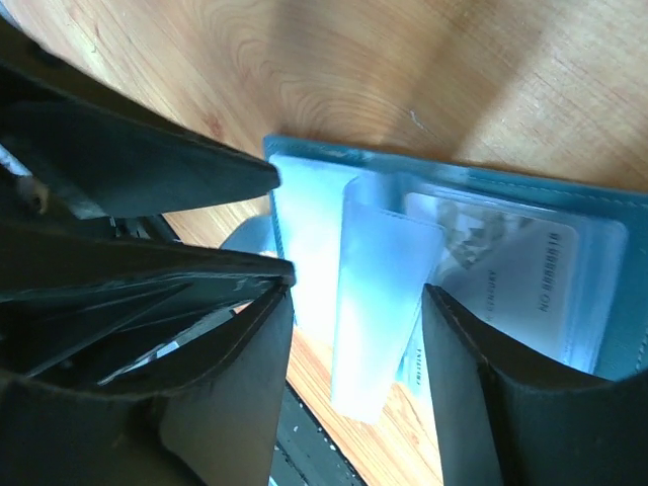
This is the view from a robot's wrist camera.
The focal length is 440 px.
Q: How much distance separates the camera from point (99, 372)? (Unit: cm) Use a full sentence.
A: Point (99, 372) is at a depth of 14.0 centimeters.
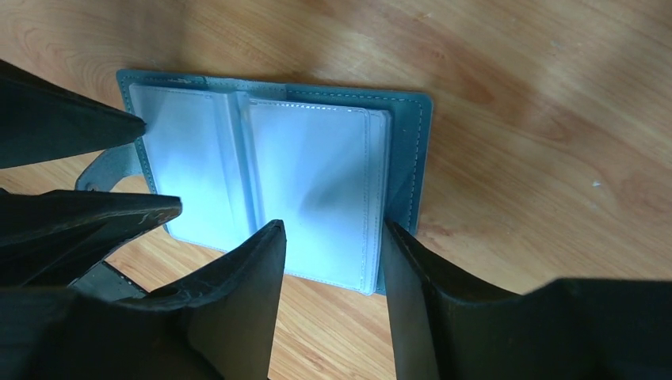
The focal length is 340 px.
Q: How much distance separates the camera from point (600, 227)? (Unit: cm) Use a full sentence.
A: Point (600, 227) is at a depth of 12.3 centimeters.
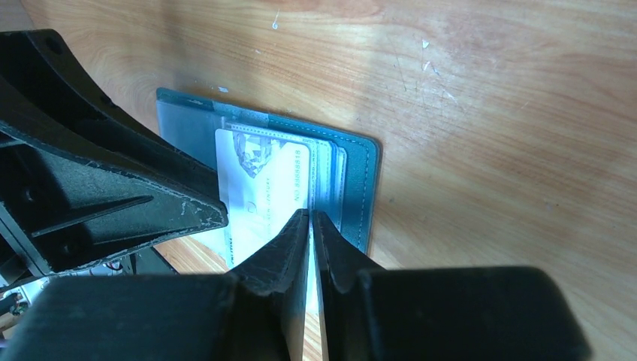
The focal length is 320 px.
Q: How much distance separates the camera from point (436, 128)? (Unit: cm) Use a full sentence.
A: Point (436, 128) is at a depth of 11.0 centimeters.
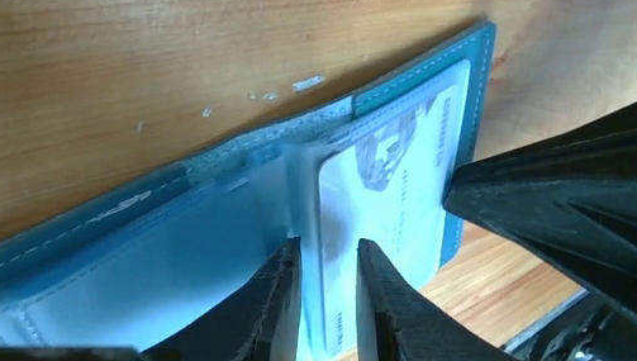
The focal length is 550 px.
Q: How much distance separates the camera from point (609, 165)? (Unit: cm) Use a full sentence.
A: Point (609, 165) is at a depth of 15.2 centimeters.
